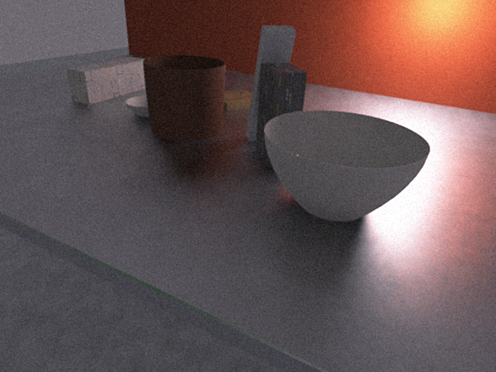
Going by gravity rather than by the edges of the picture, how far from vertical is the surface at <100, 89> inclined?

0 deg

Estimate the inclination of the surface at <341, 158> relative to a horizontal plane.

56 deg

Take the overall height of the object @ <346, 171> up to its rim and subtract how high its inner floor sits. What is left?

11.5 cm

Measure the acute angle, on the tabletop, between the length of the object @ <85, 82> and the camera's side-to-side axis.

63 deg

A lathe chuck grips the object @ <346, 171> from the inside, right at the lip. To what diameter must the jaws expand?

24.5 cm

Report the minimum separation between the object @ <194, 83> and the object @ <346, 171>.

23.4 cm

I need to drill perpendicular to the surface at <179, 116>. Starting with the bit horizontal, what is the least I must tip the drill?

3 deg

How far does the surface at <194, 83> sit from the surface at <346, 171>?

44.5 cm

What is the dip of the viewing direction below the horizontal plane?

28 deg

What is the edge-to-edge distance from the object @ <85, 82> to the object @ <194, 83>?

24.3 cm

